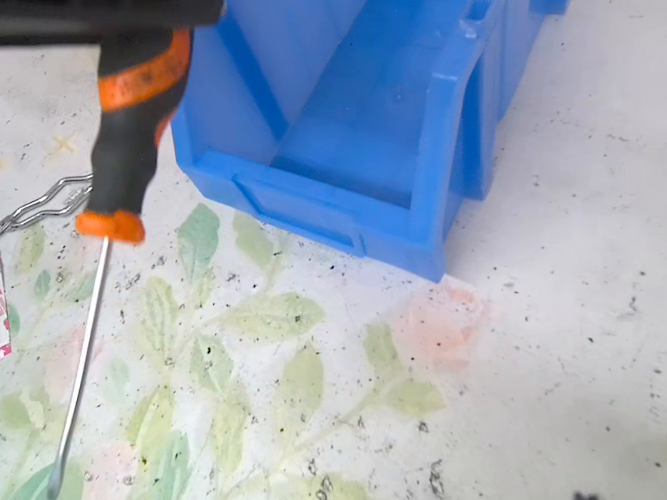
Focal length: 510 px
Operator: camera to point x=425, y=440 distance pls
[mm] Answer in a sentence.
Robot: The z-distance from the camera to point x=425, y=440 is 228 mm.
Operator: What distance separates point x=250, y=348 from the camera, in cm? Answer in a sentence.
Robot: The range from the camera to point x=250, y=348 is 27.4 cm.
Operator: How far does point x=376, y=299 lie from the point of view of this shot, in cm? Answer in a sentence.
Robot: Looking through the camera, point x=376, y=299 is about 26.5 cm away.
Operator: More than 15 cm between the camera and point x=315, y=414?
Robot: yes
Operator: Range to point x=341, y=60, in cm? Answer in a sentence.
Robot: The camera is separated from point x=341, y=60 by 35.2 cm.
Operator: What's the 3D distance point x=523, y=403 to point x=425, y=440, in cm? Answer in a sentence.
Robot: From point x=523, y=403 to point x=425, y=440 it is 4.5 cm.
